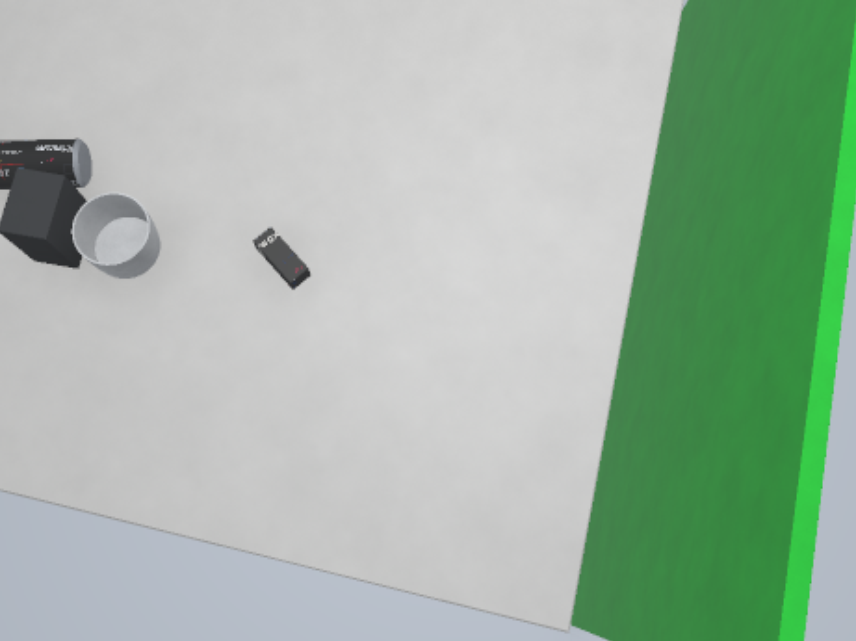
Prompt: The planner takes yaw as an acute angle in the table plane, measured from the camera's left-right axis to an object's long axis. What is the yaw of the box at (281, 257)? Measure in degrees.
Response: about 48 deg

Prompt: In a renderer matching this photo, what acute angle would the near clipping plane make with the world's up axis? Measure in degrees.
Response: about 75 deg

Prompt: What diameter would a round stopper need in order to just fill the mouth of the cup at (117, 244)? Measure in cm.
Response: about 7.7 centimetres

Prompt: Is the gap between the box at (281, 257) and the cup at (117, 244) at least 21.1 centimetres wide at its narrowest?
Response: no

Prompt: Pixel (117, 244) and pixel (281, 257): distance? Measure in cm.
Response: about 18.9 centimetres

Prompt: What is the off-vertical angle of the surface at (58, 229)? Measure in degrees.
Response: about 1 deg

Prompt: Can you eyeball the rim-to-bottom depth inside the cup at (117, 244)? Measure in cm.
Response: about 5.6 centimetres

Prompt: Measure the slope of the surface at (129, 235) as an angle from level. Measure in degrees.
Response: about 0 deg

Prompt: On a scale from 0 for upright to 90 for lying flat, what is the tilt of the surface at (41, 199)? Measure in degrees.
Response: about 90 deg

